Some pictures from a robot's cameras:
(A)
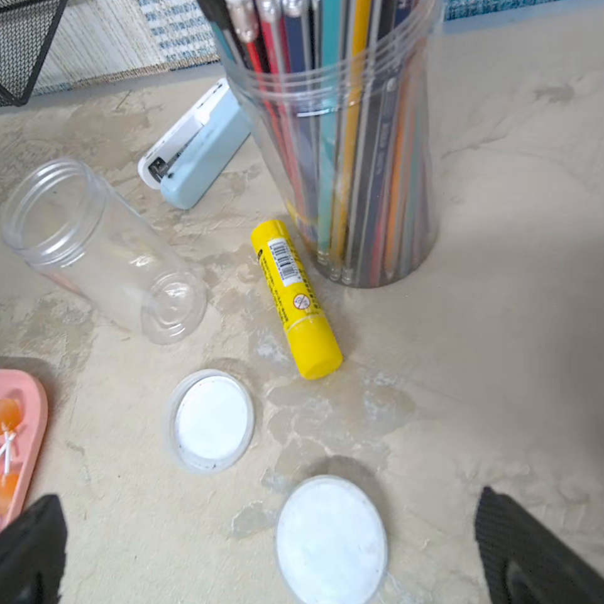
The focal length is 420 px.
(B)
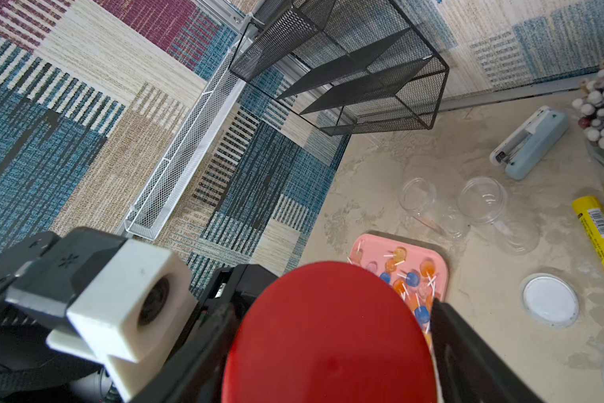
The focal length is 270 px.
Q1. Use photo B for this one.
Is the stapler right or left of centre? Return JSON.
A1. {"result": "right"}

